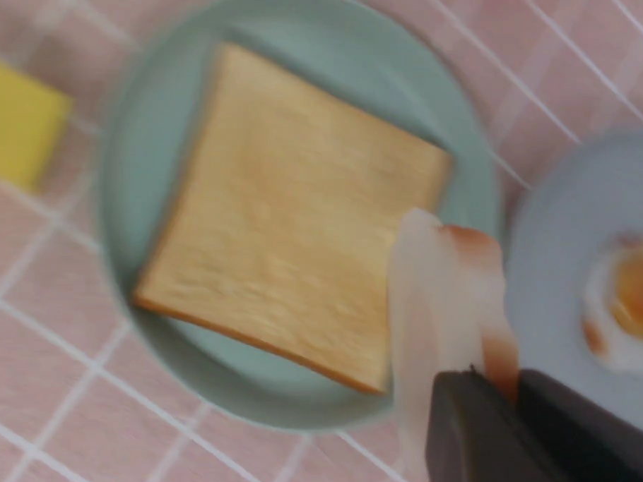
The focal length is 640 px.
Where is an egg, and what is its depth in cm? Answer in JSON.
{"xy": [627, 306], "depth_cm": 33.9}
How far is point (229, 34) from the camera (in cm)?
28.3
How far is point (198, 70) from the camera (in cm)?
28.0
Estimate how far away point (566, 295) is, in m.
0.337
